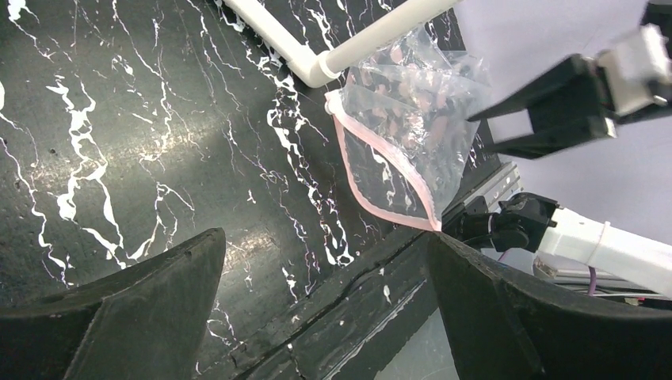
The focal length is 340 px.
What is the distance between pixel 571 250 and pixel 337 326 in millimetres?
353

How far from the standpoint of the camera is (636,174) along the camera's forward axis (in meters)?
0.66

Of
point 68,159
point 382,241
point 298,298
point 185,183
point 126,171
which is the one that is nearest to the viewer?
point 68,159

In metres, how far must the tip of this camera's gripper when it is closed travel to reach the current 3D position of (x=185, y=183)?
0.23

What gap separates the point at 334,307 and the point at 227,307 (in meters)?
0.14

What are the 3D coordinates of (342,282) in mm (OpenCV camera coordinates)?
(17, 114, 441)

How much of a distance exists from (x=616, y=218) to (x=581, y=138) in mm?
524

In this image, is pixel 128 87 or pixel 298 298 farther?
pixel 298 298

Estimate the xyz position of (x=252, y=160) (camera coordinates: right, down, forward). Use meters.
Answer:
(-0.085, -0.036, 0.376)

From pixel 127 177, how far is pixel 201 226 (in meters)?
0.08

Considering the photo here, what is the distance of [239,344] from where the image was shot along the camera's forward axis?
1.130 feet

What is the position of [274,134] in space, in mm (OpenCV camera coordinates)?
(-64, -68, 398)

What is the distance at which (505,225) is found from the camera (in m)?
0.53

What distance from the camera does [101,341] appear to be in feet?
0.23

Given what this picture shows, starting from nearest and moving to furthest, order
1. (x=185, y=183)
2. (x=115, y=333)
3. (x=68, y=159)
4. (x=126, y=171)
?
(x=115, y=333), (x=68, y=159), (x=126, y=171), (x=185, y=183)

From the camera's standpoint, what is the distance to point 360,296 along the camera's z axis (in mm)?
459

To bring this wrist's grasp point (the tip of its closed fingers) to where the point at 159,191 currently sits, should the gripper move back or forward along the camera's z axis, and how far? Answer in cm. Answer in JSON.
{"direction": "forward", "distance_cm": 16.3}

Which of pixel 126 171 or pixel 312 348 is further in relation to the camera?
pixel 312 348

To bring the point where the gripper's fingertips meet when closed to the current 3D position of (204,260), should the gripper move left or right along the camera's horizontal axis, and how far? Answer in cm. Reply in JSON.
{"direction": "left", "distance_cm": 4.3}

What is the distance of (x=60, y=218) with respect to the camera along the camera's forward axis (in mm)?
264

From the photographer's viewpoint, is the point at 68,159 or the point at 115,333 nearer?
the point at 115,333

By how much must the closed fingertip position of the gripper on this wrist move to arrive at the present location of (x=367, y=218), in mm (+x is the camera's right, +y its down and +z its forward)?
(55, 18, 330)

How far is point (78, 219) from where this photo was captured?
0.890 ft

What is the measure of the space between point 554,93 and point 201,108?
1.191 ft

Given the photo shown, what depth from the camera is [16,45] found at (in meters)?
0.26

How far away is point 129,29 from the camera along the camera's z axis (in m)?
0.31

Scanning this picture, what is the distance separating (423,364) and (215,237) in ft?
1.61
